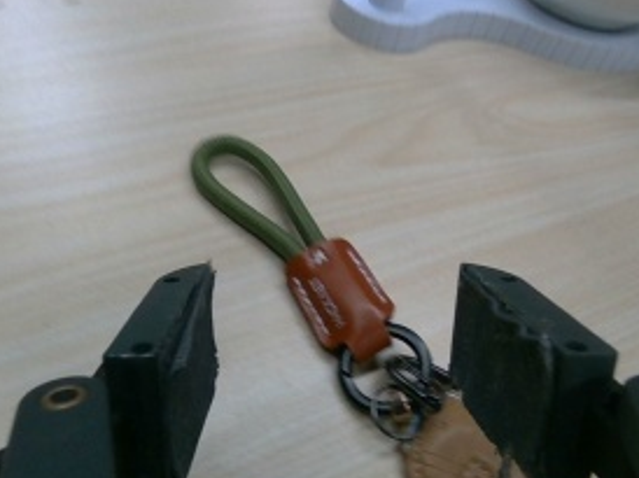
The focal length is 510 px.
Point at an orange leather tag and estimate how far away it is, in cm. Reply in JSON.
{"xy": [343, 301], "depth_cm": 15.4}
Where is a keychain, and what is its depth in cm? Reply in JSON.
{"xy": [455, 462], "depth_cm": 13.7}
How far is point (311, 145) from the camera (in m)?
0.214
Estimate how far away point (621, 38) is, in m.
0.301
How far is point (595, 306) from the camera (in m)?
0.188
